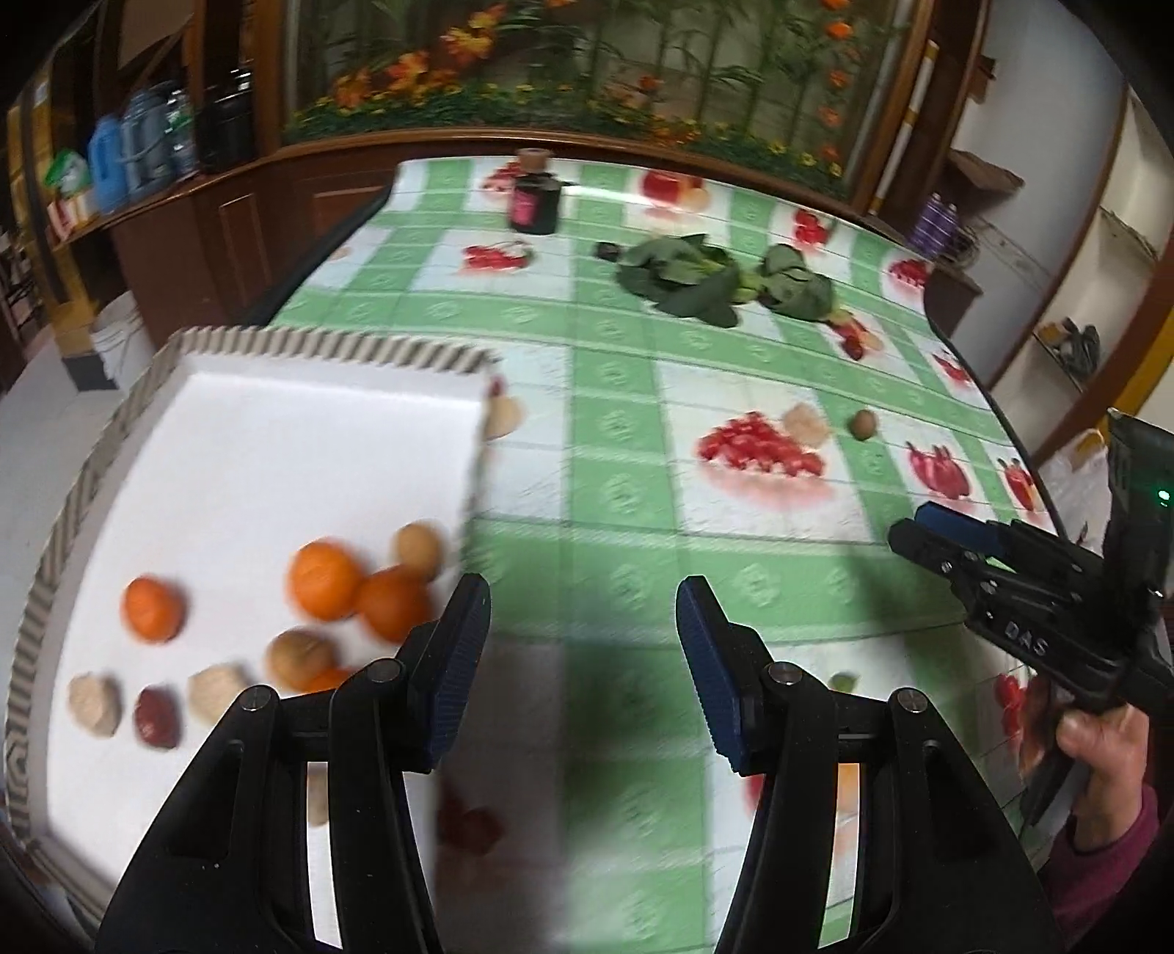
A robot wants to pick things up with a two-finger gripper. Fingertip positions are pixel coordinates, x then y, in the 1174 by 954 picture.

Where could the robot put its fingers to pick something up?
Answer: [[839, 414], [878, 449]]

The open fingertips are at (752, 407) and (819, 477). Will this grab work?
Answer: No

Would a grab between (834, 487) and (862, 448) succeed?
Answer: No

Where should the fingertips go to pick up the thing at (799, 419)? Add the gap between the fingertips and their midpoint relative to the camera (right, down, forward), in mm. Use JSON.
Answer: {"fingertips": [[764, 401], [842, 461]], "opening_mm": 70, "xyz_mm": [154, -34, 287]}

